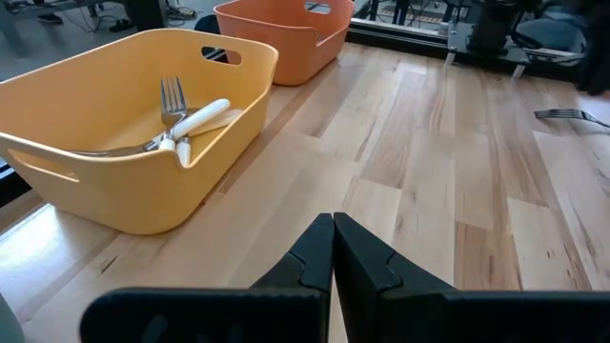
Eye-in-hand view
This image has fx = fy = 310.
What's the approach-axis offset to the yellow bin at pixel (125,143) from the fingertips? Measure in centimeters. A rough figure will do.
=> About 19cm.
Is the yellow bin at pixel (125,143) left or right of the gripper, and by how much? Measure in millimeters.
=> 183mm to the left to line up with the yellow bin at pixel (125,143).
